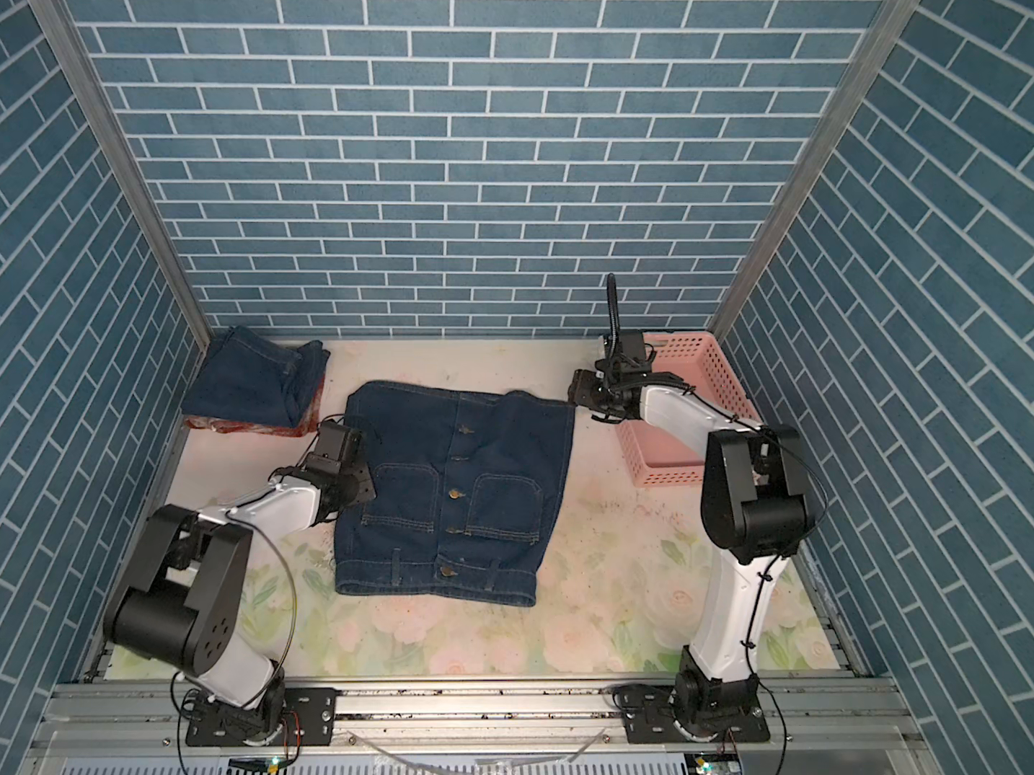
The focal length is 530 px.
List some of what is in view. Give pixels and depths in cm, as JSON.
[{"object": "red plaid skirt", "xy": [297, 430], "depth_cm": 105.1}, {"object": "blue denim skirt", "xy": [244, 377], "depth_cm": 106.0}, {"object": "aluminium mounting rail", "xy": [77, 721], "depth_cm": 76.2}]
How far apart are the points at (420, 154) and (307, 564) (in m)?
0.737
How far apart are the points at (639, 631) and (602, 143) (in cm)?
81.6
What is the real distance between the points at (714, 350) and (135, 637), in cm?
112.0
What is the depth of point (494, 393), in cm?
112.9
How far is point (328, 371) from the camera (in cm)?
116.7
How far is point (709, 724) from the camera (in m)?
0.694
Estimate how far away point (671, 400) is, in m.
0.696
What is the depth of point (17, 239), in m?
0.717
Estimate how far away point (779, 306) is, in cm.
105.2
